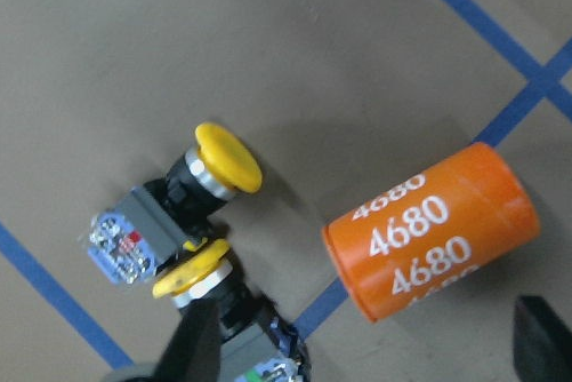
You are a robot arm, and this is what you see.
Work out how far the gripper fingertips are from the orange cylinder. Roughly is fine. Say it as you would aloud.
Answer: Seven centimetres.
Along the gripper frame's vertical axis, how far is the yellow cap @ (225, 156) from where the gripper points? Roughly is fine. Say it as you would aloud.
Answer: Up: four centimetres.
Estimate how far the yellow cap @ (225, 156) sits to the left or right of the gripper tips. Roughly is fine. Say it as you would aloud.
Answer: Left: six centimetres.
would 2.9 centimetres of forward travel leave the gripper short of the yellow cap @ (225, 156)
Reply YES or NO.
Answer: YES.
